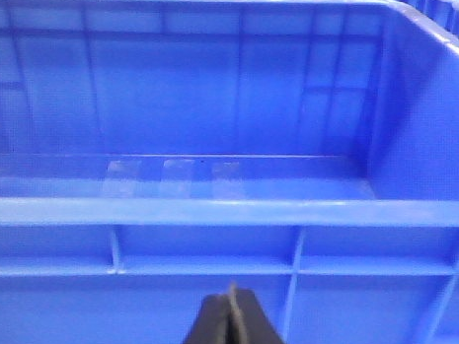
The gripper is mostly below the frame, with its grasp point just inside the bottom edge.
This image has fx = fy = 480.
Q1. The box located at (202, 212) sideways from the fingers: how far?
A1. Approximately 0.008m left.

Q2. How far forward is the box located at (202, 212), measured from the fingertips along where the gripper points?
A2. Looks like 0.056m.

